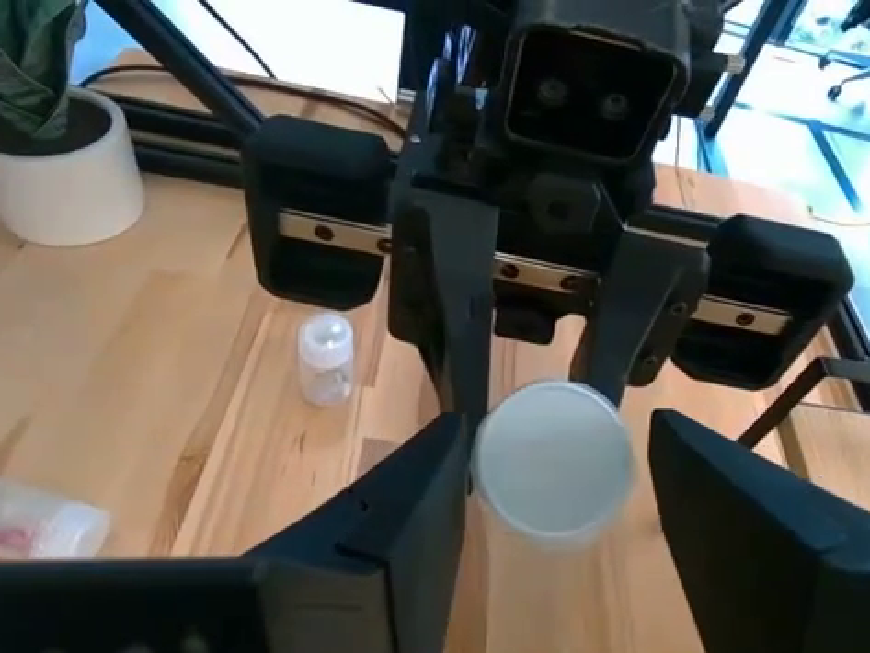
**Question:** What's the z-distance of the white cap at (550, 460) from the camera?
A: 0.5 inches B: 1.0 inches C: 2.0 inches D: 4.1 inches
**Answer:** D

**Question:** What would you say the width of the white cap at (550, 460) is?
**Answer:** 1.1 inches

